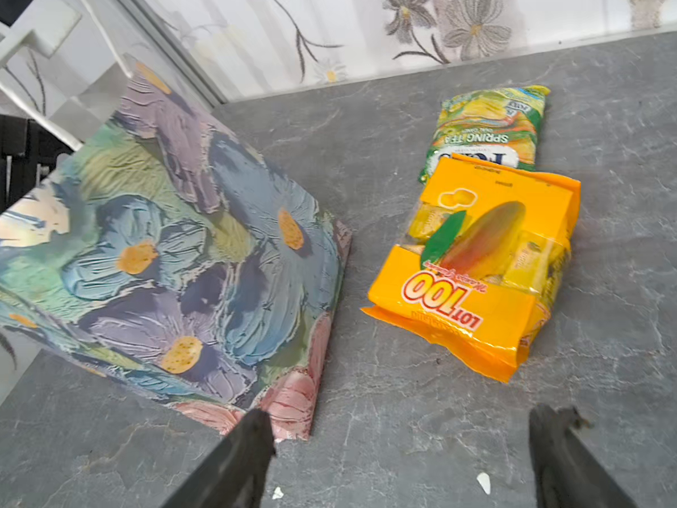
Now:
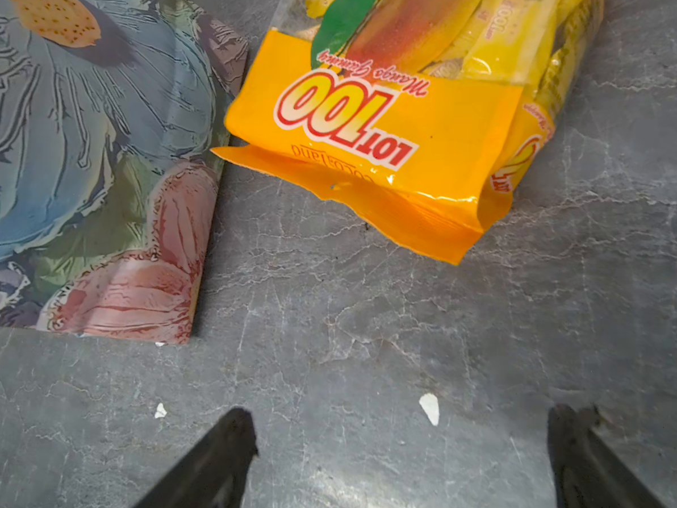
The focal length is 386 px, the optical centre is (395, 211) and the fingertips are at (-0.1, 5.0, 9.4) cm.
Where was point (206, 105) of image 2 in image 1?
[334, 276]
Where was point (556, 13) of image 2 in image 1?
[548, 260]
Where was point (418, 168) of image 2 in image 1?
[484, 330]
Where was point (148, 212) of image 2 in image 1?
[308, 342]
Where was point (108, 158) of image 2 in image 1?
[300, 309]
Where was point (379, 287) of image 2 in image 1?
[447, 402]
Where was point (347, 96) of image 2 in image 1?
[443, 287]
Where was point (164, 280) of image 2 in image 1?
[306, 389]
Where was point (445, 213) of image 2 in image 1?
[495, 355]
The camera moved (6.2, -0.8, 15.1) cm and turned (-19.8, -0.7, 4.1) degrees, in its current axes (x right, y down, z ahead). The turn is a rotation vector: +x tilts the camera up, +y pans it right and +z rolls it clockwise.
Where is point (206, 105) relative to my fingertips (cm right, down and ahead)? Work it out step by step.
In image 1: (334, 276)
Lens distortion: small
Without the rotation = (334, 276) rotated by (19.8, 0.7, -4.1) degrees = (339, 145)
Disparity in x = 339 - 206 = 133 px
Pixels from centre = 339 - 395 = -56 px
Depth = (focal length · move right - pixels from centre · move ahead) / disparity = (386 · 6.2 - (-56) · 15.1) / 133 = (2393.2 - (-845.6)) / 133 = 3238.8 / 133 = 24.4 cm
Right of the camera ≈ -12.0 cm
Down from the camera ≈ -6.2 cm
Offset = (right, down, depth) - fingertips = (-12.0, -6.2, 24.4) - (-0.1, 5.0, 9.4) = (-11.9, -11.2, 15.0) cm
Between the fingers? no
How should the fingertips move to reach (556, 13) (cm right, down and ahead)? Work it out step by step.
In image 1: (548, 260)
Lens distortion: small, but non-square pixels can throw off triangulation
Estimated depth ≈ 13.7 cm
Right of the camera ≈ 5.7 cm
Down from the camera ≈ -6.6 cm
Offset = (right, down, depth) - fingertips = (5.7, -6.6, 13.7) - (-0.1, 5.0, 9.4) = (5.8, -11.6, 4.3) cm
Between the fingers? no
